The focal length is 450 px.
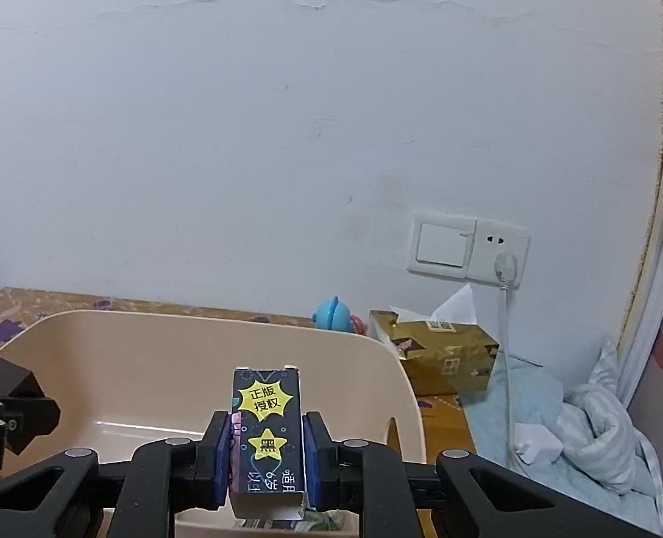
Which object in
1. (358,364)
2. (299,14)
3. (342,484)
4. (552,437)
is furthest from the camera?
(299,14)

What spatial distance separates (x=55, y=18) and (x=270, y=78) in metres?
0.35

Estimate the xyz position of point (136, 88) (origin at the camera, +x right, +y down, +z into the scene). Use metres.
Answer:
(-0.261, -0.260, 0.560)

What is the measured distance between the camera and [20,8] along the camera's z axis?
50.8 cm

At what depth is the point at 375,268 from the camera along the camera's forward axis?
635 millimetres

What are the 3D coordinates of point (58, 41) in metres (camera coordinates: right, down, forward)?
(-0.387, -0.359, 0.531)

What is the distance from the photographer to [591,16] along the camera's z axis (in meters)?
0.50

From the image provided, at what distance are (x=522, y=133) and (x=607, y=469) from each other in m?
0.44

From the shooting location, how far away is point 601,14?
0.50m

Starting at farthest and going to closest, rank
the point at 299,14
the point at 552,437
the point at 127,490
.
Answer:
the point at 299,14, the point at 552,437, the point at 127,490

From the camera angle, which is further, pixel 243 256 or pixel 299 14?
pixel 243 256

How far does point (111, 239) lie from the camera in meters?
0.63

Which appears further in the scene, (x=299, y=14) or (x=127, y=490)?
(x=299, y=14)

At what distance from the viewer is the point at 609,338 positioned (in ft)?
2.15

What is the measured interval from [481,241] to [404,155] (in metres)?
0.16

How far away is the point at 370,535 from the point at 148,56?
643 mm

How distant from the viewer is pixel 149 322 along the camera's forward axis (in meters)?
0.35

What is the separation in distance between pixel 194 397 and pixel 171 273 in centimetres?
31.6

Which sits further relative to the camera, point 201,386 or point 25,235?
point 25,235

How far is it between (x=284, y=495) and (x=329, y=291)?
54.1 centimetres

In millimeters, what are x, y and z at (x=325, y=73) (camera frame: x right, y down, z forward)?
(-2, -255, 555)

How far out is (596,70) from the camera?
1.741 feet

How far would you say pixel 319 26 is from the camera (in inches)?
21.05
